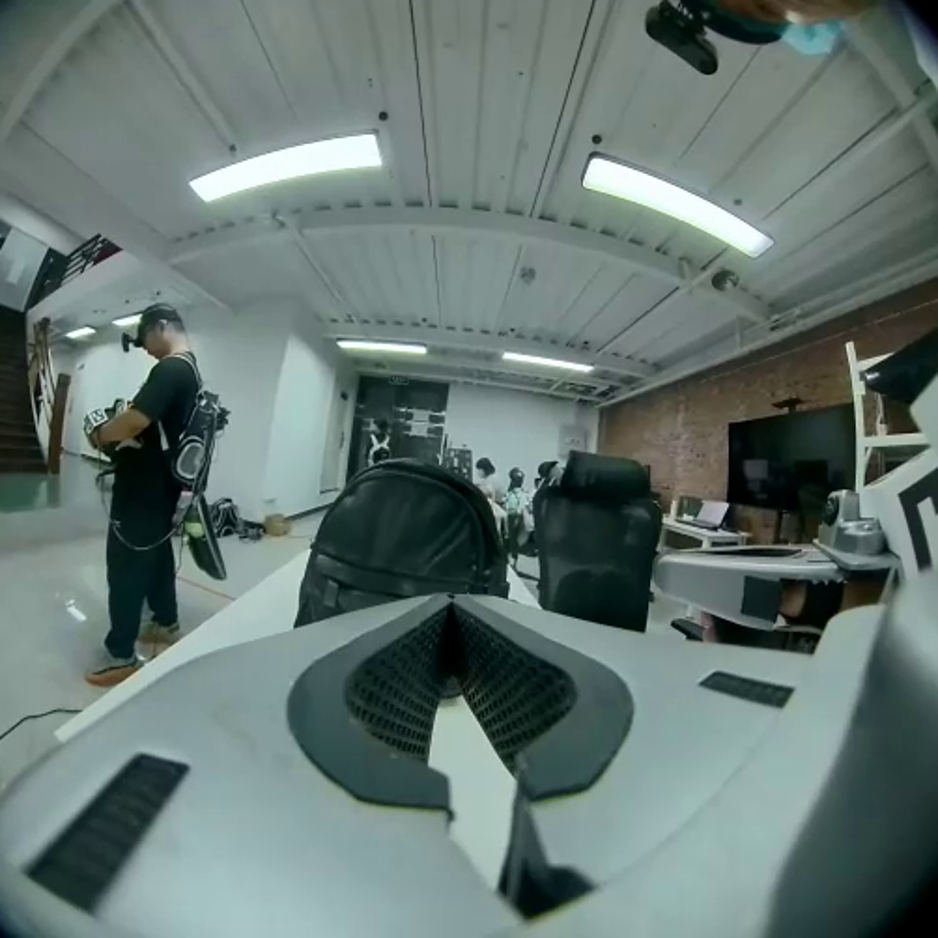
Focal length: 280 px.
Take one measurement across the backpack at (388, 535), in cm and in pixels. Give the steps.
Actual span ≈ 25.9 cm
Edge pixels: (311, 547), (494, 520)
Span in the image = √((494 - 311)² + (547 - 520)²) = 185 px
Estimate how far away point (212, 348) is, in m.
2.847
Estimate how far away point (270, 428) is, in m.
2.921
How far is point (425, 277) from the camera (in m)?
2.584
